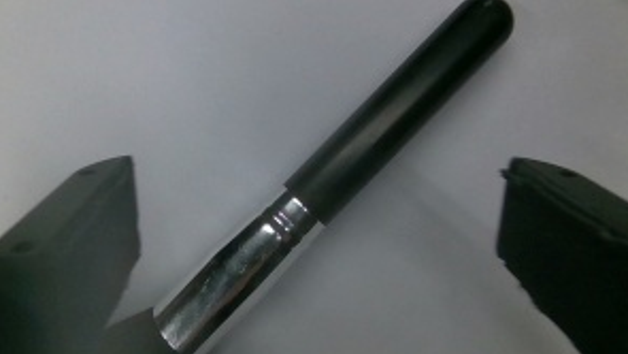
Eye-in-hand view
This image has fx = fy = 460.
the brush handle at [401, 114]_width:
0.016 metres.
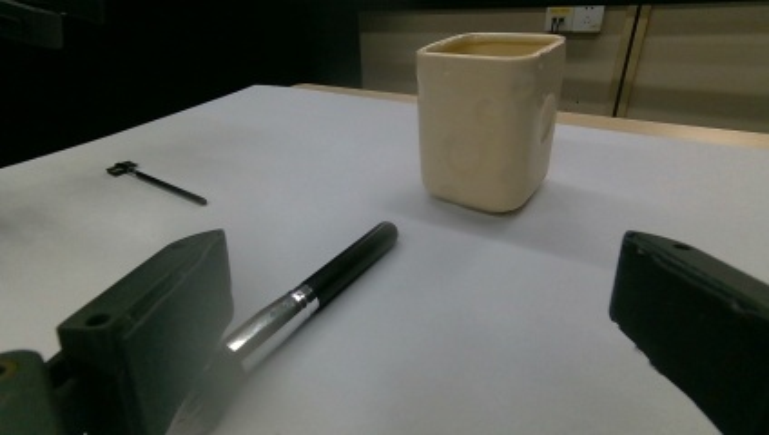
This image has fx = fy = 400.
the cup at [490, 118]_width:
0.095 metres.
